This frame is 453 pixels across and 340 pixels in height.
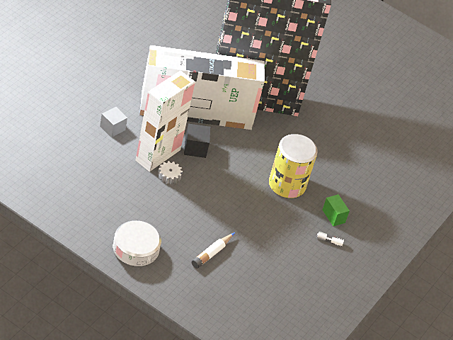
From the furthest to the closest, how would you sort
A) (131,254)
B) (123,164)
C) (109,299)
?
(109,299) → (123,164) → (131,254)

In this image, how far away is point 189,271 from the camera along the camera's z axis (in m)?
2.565

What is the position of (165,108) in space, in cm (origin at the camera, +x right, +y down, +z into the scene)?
(-11.1, -11.4, 259.5)

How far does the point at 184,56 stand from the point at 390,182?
1.569ft

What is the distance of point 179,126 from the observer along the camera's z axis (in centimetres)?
269.1

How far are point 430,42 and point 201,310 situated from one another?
36.93 inches

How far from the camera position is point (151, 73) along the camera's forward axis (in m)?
2.722

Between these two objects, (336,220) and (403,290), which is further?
(403,290)

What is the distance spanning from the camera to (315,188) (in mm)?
2756

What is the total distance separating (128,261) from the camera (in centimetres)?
253.9

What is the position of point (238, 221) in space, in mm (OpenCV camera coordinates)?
(23, 97, 2666)

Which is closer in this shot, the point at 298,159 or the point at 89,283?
the point at 298,159

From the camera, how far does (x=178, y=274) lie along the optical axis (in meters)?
2.556

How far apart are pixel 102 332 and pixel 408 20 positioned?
3.278 feet

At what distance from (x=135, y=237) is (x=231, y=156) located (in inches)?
12.55

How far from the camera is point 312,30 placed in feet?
8.891

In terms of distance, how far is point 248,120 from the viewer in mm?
2812
